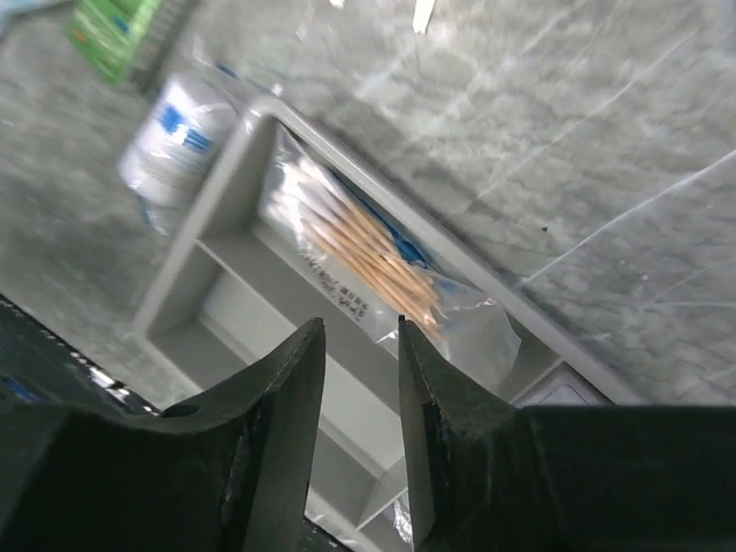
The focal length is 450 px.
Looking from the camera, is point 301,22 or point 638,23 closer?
point 638,23

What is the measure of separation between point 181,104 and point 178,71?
4.2 centimetres

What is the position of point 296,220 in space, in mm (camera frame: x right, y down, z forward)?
(-32, -21, 182)

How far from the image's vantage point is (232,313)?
0.24m

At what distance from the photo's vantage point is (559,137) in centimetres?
17.2

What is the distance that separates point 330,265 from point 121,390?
0.643 feet

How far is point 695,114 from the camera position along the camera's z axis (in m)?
0.16

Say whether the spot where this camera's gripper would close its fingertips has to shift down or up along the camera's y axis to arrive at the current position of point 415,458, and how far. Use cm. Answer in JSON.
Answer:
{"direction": "down", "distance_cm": 2.0}

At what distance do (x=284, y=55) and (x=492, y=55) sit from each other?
3.48 inches

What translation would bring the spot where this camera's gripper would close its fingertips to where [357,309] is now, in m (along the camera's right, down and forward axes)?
(-0.003, -0.003, 0.041)

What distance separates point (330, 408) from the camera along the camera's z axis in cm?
24.1

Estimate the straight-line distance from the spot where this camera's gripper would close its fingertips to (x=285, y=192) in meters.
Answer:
0.07

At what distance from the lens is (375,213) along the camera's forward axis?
18.4 cm

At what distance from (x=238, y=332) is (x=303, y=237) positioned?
91 mm

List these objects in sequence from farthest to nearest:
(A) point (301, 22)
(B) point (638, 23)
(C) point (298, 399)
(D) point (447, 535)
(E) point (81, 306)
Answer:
(E) point (81, 306) > (A) point (301, 22) > (B) point (638, 23) > (C) point (298, 399) > (D) point (447, 535)

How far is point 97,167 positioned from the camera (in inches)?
9.66

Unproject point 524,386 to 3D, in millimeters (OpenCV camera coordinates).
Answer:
(56, 43, 169)

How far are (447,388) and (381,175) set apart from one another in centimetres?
12.1

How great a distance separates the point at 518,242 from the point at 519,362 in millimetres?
49

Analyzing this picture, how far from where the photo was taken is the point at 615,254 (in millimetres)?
177

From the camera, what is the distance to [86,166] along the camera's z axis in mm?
247

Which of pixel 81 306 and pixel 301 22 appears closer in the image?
pixel 301 22

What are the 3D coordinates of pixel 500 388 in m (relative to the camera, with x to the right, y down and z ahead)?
(0.051, 0.047, 0.184)

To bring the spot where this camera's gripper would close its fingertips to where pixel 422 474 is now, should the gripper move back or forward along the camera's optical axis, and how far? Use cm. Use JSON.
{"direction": "back", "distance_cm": 7.0}

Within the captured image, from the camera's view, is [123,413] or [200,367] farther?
[123,413]

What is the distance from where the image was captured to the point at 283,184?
0.584 feet

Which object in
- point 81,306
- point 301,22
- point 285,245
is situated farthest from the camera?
point 81,306
